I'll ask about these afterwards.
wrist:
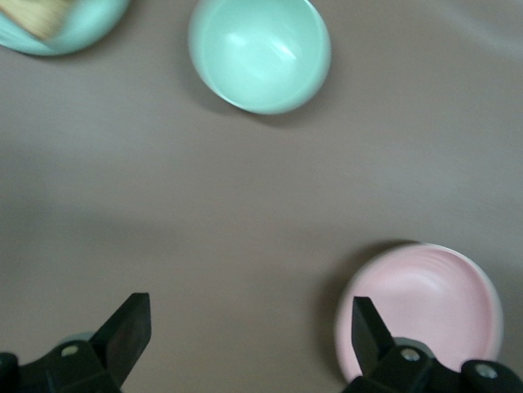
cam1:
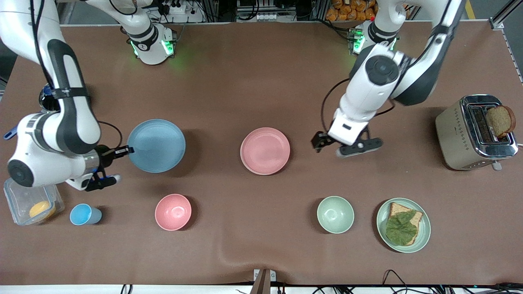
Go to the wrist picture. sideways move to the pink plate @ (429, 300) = 0.196 m to the right.
